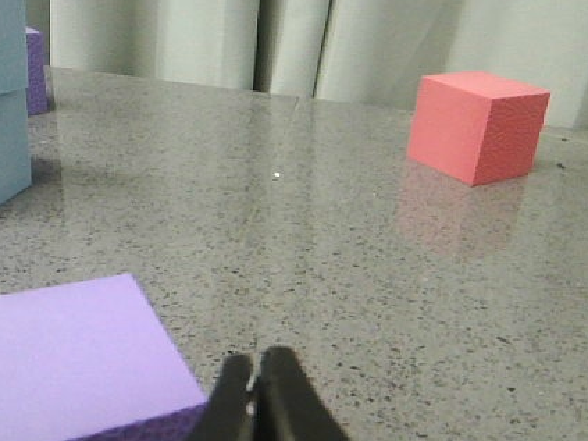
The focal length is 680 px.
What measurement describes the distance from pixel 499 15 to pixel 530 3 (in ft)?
0.085

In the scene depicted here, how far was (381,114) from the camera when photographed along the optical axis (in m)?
0.596

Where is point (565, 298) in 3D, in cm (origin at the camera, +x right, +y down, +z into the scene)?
(12.9, 3.7, 33.6)

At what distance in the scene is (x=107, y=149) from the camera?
454mm

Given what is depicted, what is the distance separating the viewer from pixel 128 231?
0.351 meters

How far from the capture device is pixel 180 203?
1.271 feet

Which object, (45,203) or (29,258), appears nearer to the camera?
(29,258)

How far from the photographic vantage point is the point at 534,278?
351 mm

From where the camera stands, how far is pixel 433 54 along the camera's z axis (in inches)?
24.66

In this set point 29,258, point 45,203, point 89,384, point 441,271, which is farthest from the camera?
point 45,203

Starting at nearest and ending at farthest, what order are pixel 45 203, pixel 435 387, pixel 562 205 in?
pixel 435 387, pixel 45 203, pixel 562 205

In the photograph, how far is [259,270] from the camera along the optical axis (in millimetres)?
328

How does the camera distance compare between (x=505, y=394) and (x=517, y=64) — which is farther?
(x=517, y=64)

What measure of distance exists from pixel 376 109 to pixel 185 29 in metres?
0.188

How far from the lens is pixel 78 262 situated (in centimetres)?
31.9

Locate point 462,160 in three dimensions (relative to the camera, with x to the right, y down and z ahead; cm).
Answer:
(11.2, -4.0, 46.4)

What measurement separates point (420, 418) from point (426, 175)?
0.820 ft

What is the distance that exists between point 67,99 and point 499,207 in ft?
1.127

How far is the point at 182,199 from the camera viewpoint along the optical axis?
15.50 inches

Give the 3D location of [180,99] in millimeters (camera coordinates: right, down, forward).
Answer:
(-97, -103, 580)

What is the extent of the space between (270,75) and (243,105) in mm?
62

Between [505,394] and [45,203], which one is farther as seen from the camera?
[45,203]

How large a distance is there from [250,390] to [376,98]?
21.80 inches
